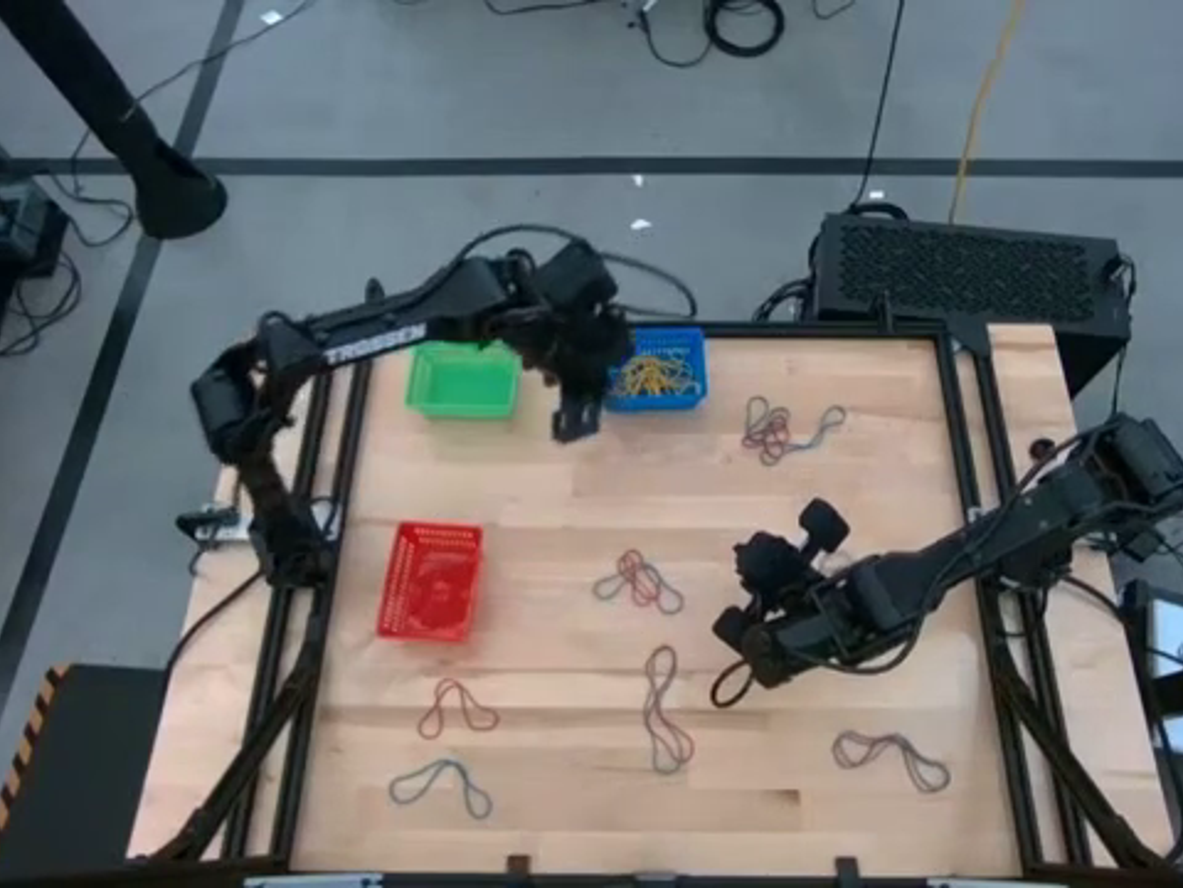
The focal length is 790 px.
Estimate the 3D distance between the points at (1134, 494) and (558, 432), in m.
0.546
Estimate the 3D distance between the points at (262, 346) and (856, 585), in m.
0.567
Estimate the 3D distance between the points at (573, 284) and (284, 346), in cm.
27.0
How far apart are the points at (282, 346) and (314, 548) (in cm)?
35.0
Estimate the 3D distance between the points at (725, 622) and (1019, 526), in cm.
31.3
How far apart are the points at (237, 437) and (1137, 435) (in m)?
0.777
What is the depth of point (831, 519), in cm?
85.2
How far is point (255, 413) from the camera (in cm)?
67.7
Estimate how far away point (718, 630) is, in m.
0.840
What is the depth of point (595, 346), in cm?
83.7
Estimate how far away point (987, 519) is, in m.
0.676
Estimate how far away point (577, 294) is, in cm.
78.2
